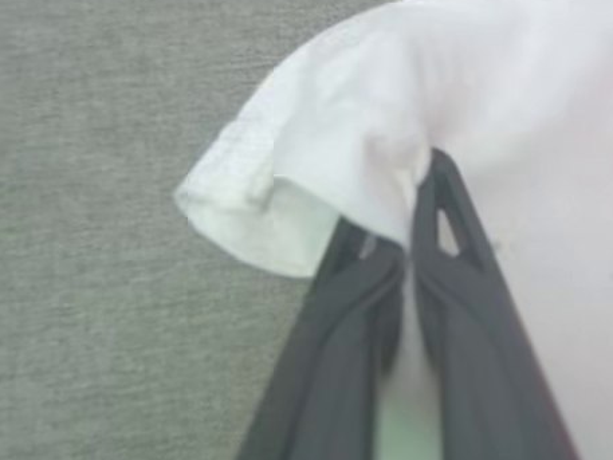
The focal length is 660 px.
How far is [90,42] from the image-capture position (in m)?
0.194

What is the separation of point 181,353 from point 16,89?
88mm

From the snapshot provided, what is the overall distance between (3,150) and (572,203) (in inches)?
5.77

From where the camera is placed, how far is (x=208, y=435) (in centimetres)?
16.2

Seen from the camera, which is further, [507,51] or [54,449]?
[54,449]

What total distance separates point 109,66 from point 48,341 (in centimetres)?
7.4

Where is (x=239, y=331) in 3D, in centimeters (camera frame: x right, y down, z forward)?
(-1.5, 2.3, 16.7)

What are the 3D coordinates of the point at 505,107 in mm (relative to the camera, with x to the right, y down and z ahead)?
(44, -27, 140)

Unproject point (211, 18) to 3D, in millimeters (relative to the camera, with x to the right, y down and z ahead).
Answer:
(-28, -62, 192)

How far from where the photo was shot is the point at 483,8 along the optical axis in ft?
0.470

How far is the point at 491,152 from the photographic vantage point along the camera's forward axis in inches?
5.45

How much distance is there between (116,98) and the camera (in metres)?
0.188

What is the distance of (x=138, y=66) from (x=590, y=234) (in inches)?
5.10

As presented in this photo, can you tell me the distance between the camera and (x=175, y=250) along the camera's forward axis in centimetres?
17.4

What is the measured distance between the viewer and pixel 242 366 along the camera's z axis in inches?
6.48

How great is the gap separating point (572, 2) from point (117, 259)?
5.12 inches

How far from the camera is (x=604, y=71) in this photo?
0.147 meters

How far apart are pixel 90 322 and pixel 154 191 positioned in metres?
0.034

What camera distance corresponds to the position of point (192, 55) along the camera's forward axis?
18.9 centimetres
